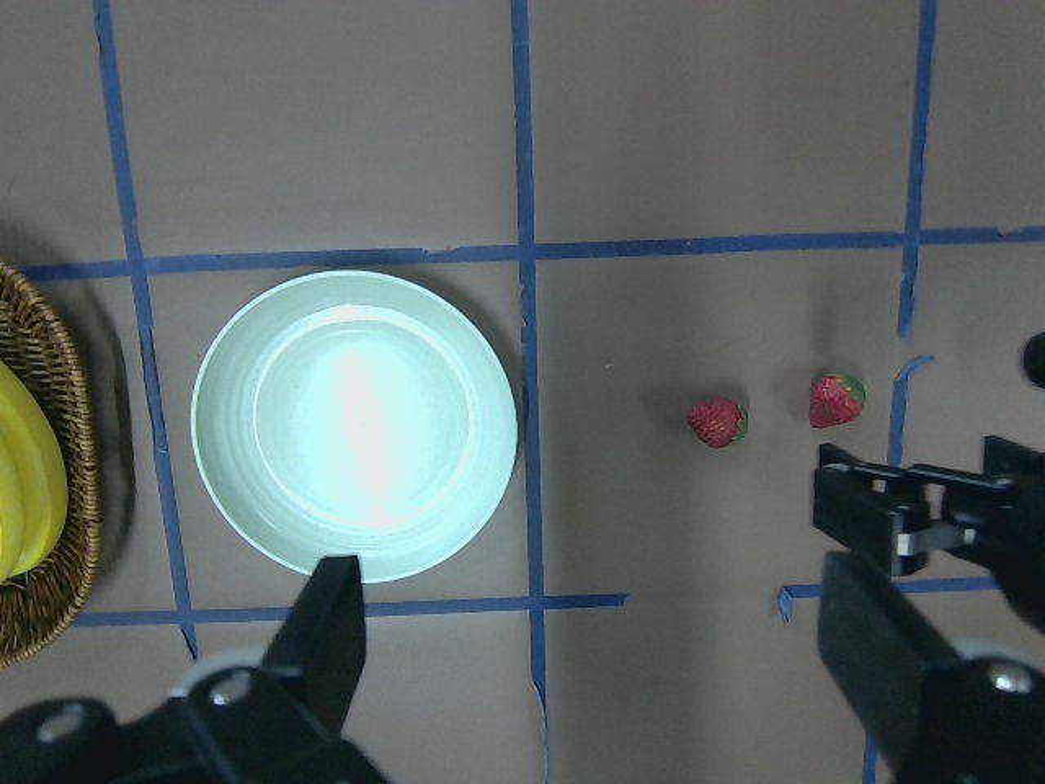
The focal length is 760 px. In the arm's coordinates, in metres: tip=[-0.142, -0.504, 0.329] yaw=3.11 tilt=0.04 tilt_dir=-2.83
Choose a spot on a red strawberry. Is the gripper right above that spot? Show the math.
Red strawberry: at (715, 420)
Where the gripper would land: (544, 352)
Error right in the picture: about 0.102 m
Error up in the picture: about -0.041 m
Picture right, in the arm's axes = (cos(yaw), sin(yaw)) = (cos(3.11), sin(3.11)) = (-1.000, 0.032)
Picture up, in the arm's axes = (-sin(yaw), cos(yaw)) = (-0.032, -1.000)
Move = error right * picture right + error up * picture up = 0.102 * (-1.000, 0.032) + (-0.041) * (-0.032, -1.000) = (-0.101, 0.044) m
New position = tip + move = (-0.142, -0.504) + (-0.101, 0.044) = (-0.243, -0.460) m
Length of the move = sqrt((-0.101)^2 + 0.044^2) = 0.110 m
Lined up (within 0.02 m)? 0.110 >= 0.02, so no
